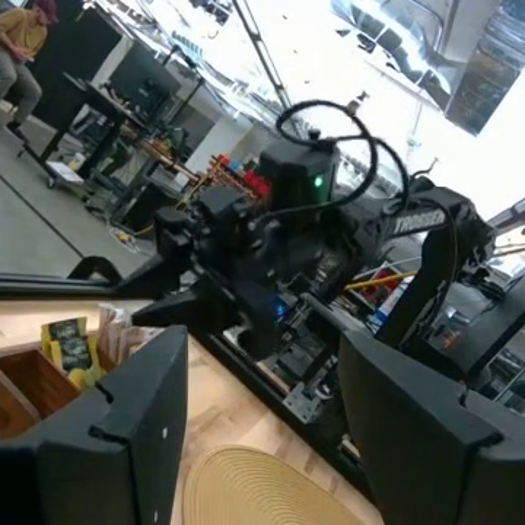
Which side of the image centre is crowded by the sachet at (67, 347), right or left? Left.
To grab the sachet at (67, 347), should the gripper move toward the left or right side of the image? Left.
